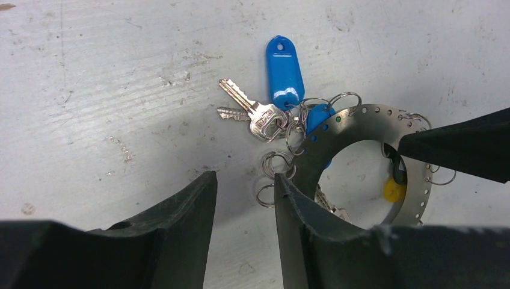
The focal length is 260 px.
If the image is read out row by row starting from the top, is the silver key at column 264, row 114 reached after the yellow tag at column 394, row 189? no
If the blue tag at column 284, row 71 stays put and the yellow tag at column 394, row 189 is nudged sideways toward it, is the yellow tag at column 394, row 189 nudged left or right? left
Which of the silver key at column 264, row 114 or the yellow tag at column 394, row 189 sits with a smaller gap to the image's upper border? the silver key
